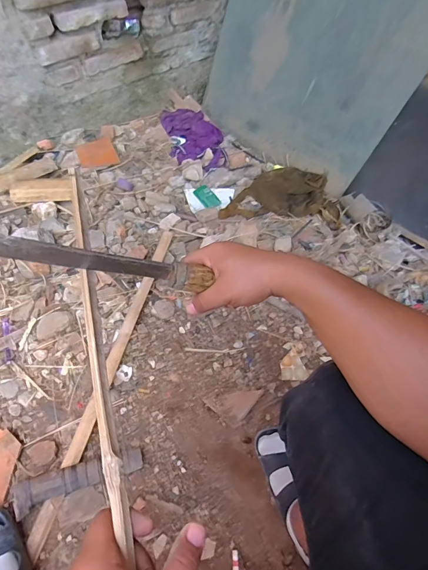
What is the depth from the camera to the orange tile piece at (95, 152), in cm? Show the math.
Opposite edges: (79, 162), (115, 148)
True size across the view ≈ 13.5 cm
Apparent size = √((115 - 79)² + (162 - 148)²) = 39 px
Focal length ≈ 340 px
Depth = focal length × true size / apparent size = 340 × 13.5 / 39 = 117.7 cm
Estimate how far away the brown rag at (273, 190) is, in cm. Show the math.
Opposite edges: (220, 209), (321, 207)
True size across the view ≈ 32.9 cm
Apparent size = √((321 - 220)² + (209 - 207)²) = 101 px
Depth = focal length × true size / apparent size = 340 × 32.9 / 101 = 110.8 cm
